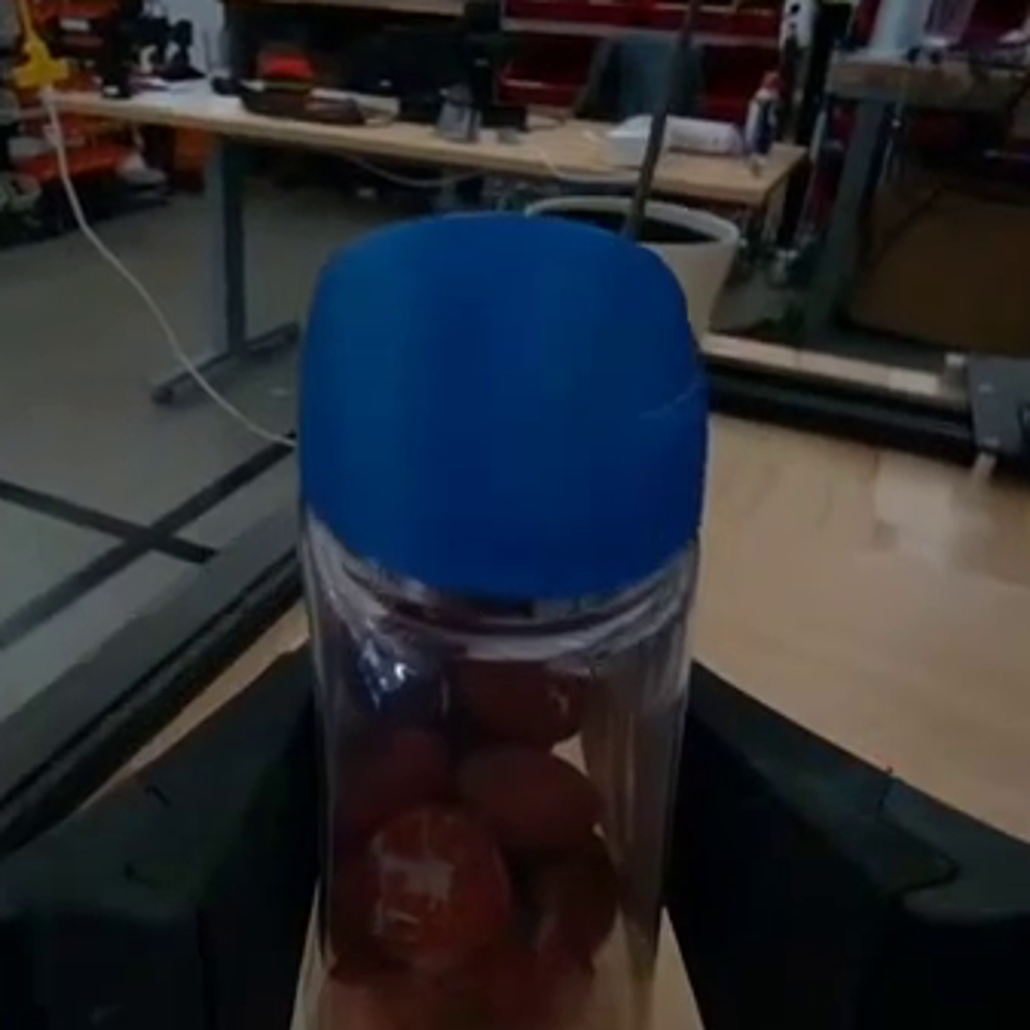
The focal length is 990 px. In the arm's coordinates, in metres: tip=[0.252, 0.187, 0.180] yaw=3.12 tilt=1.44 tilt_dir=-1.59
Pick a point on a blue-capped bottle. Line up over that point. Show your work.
Blue-capped bottle: at (493, 591)
Spot straight below the gripper: (492, 710)
Error right in the picture ≈ -0.004 m
Error up in the picture ≈ -0.021 m, after correcting for the viewing angle (in raw pixels, the point is above the landing spot)
Picture right, in the arm's axes = (cos(yaw), sin(yaw)) = (cos(3.12), sin(3.12)) = (-1.000, 0.022)
Picture up, in the arm's axes = (-sin(yaw), cos(yaw)) = (-0.022, -1.000)
Move = error right * picture right + error up * picture up = -0.004 * (-1.000, 0.022) + (-0.021) * (-0.022, -1.000) = (0.004, 0.021) m
Goal = tip + move = (0.252, 0.187) + (0.004, 0.021) = (0.256, 0.208) m
Distance to move = sqrt(0.004^2 + 0.021^2) = 0.021 m
Already lined up (within 0.02 m)? 0.021 >= 0.02, so no
